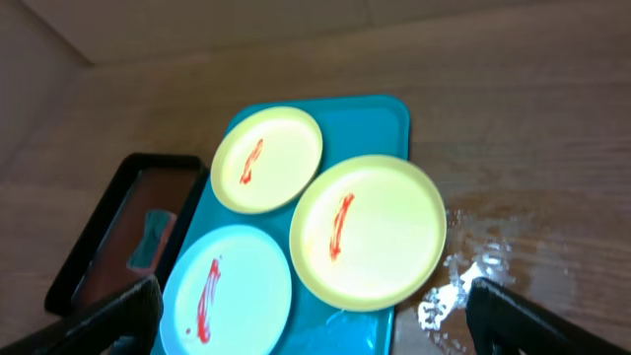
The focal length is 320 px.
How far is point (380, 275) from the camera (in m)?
0.363
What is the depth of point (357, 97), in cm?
50.4
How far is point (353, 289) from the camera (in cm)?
36.5
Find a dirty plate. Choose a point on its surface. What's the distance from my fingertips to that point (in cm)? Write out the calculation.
Where the fingertips would meet: at (312, 293), depth: about 9.5 cm
Dirty plate: at (369, 222), depth: about 39.9 cm
Forward = object depth - fingertip depth = 39.9 - 9.5 = 30.4 cm
Right of the fingertips: about 7.1 cm
Down from the fingertips: about 2.3 cm
Straight-line distance = sqrt(forward^2 + right^2 + down^2) = sqrt(30.4^2 + 7.1^2 + 2.3^2) = 31.3 cm
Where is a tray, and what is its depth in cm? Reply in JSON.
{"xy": [362, 121], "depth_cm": 48.7}
